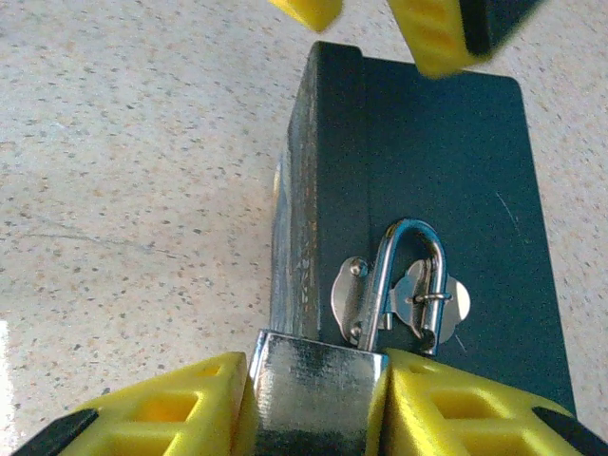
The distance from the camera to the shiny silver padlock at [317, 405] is 7.4cm.
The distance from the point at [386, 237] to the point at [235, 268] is 13.9cm.
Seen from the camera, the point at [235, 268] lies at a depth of 22.0cm.
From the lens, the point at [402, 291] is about 10.2cm away.
